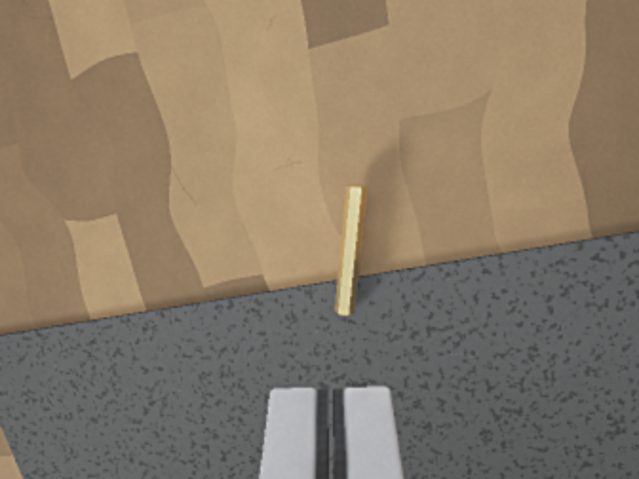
### Does the surface at [174, 149] lie closer than 4 inches to the tips of the claw? Answer yes or no.
no

### In this picture, the driver bit located at [350, 249] is left of the gripper or right?
right

### Is the driver bit located at [350, 249] beyond where the jaws end up after a 10 inches advance along their pointing direction? Answer yes or no.
no

### Camera-to-surface at [128, 109] range?
9.1 inches

### Is the surface at [101, 185] left or right of the gripper, and by how much?
4.4 inches left

